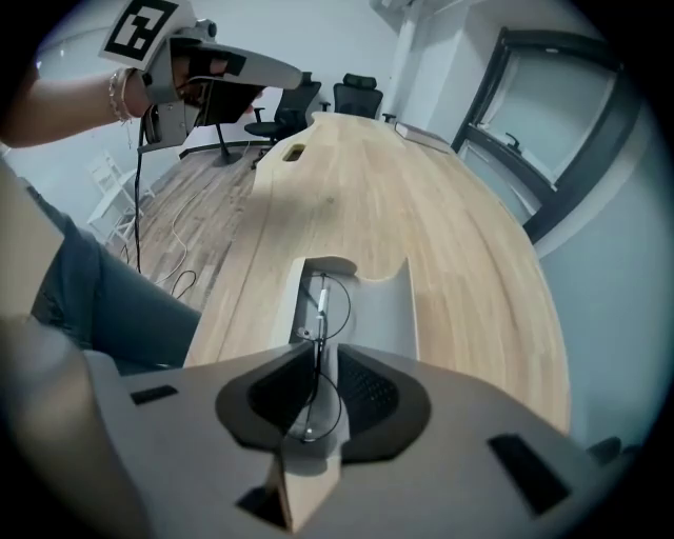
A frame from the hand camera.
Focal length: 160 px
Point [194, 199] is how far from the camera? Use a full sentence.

Point [194, 199] is at a depth of 124.9 centimetres.

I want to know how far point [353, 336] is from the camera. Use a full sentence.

In this image, the depth of point [353, 336] is roughly 13.4 centimetres.

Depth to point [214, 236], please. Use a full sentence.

Relative to the camera, point [214, 236] sits at a depth of 106.4 centimetres.

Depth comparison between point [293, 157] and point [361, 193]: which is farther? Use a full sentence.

Of point [293, 157] and point [361, 193], the one with the larger depth is point [293, 157].

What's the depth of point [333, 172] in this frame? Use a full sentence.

The distance between the lens and point [333, 172] is 27.3 centimetres.

